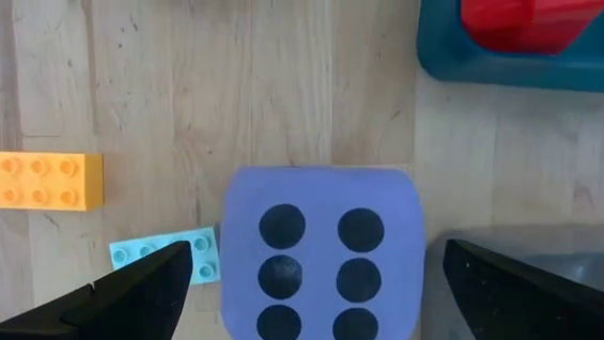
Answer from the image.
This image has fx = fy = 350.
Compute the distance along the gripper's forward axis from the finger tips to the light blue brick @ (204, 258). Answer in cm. 7.8
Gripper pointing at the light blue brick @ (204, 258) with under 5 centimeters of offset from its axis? no
